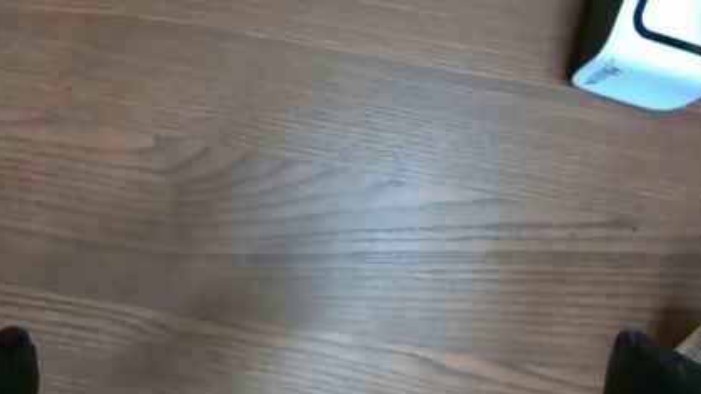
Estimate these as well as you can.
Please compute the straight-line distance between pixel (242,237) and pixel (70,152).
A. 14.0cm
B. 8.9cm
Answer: A
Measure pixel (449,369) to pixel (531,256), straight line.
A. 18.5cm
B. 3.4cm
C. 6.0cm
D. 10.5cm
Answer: D
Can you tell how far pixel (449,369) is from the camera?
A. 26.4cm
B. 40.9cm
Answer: B
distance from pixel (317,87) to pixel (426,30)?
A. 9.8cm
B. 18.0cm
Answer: A
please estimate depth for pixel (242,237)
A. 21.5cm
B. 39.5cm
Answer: B
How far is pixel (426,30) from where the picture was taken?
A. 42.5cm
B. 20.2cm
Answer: A
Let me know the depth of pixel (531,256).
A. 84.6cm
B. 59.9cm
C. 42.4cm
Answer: C
